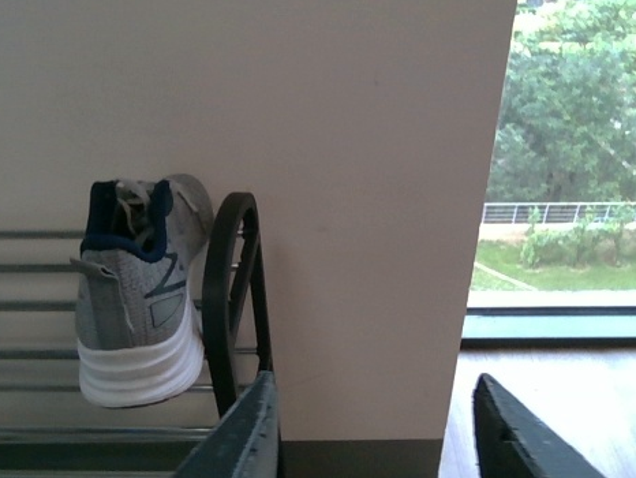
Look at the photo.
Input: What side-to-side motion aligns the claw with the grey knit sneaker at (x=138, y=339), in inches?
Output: 4.9 inches to the left
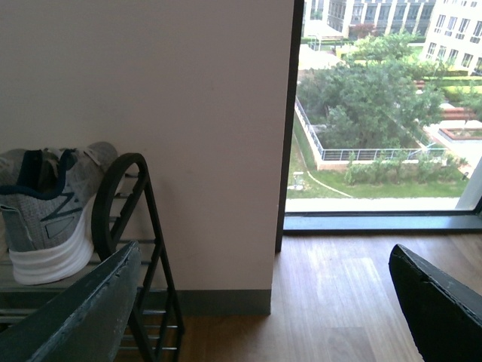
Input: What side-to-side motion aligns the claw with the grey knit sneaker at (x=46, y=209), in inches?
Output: 8.8 inches to the left
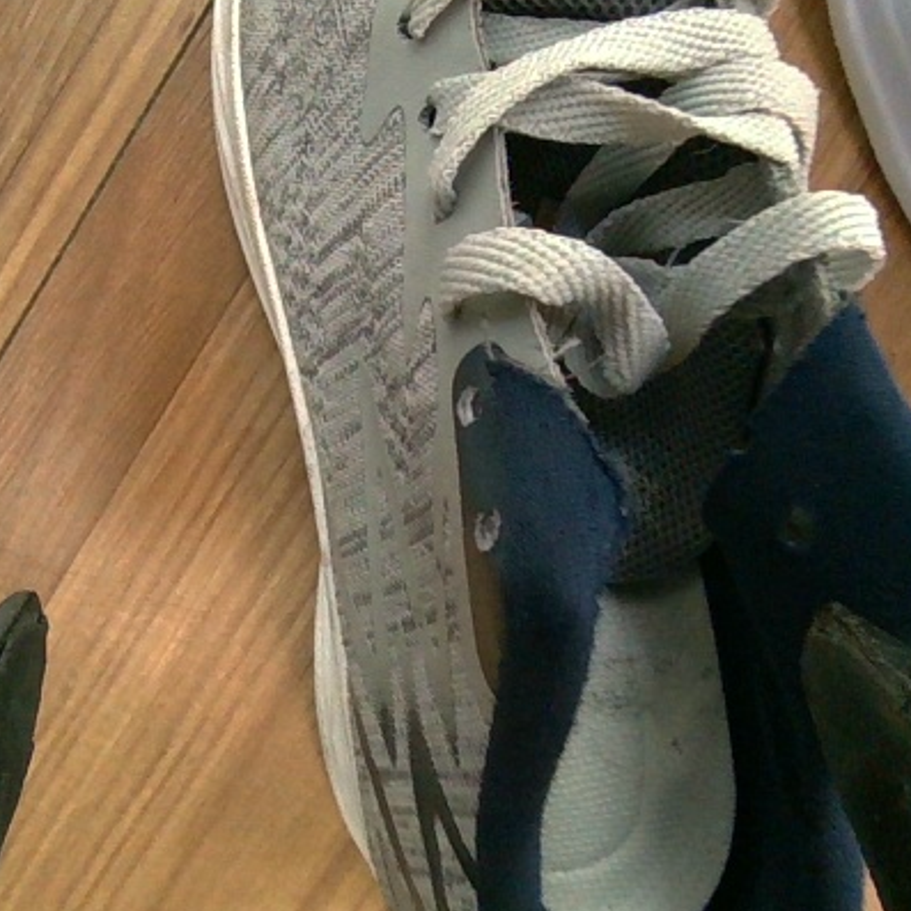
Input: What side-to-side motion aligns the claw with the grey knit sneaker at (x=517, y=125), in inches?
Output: 0.5 inches to the right
